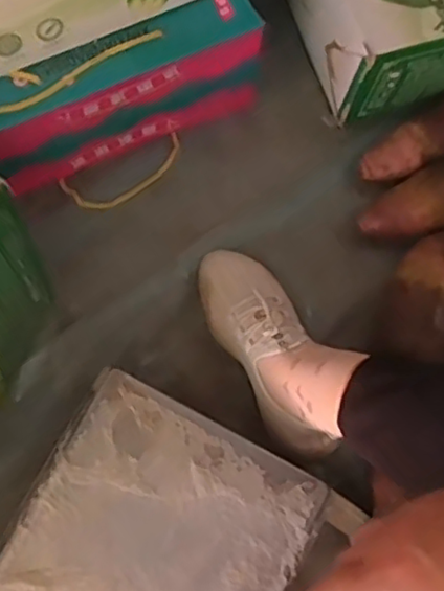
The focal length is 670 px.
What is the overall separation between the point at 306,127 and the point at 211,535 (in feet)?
1.610

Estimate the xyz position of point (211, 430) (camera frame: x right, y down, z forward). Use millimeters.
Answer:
(-12, 124, 614)

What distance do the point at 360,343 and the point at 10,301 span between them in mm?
402

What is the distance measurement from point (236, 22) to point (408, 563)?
0.569m

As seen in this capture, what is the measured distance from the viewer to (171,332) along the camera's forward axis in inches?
28.87

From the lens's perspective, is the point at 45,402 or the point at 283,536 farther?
the point at 45,402

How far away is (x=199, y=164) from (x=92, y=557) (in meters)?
0.446

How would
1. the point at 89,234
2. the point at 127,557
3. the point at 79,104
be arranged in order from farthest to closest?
the point at 89,234
the point at 79,104
the point at 127,557

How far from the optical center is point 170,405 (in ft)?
2.029

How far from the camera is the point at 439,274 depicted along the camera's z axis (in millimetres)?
691

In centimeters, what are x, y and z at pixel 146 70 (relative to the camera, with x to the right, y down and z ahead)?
(-8.0, -23.3, 68.5)

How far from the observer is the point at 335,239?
2.588 ft

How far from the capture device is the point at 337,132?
32.29 inches

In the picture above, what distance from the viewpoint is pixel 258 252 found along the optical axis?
78.1cm

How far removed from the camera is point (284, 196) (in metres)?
0.802

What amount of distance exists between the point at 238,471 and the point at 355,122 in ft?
1.464

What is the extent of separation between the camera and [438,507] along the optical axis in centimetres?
31.1

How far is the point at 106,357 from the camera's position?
73.4 cm

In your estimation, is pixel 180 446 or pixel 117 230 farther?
pixel 117 230

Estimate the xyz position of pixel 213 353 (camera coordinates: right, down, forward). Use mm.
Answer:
(-11, 63, 728)

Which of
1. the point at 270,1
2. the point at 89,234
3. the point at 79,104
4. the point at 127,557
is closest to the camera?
the point at 127,557

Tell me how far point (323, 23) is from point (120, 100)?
256 millimetres

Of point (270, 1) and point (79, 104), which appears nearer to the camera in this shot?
point (79, 104)
